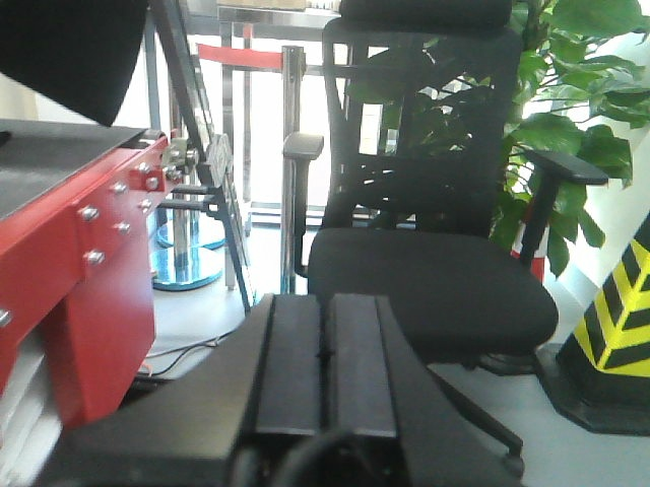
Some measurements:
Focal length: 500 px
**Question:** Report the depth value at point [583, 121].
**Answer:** 155 cm.

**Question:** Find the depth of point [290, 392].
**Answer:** 8 cm.

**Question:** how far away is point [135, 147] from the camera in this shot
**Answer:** 74 cm.

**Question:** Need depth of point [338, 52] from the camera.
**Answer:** 126 cm.

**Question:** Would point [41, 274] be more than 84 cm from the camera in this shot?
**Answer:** No.

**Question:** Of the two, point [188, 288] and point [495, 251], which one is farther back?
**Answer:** Point [188, 288].

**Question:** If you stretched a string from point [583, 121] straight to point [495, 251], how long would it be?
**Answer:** 63 cm.

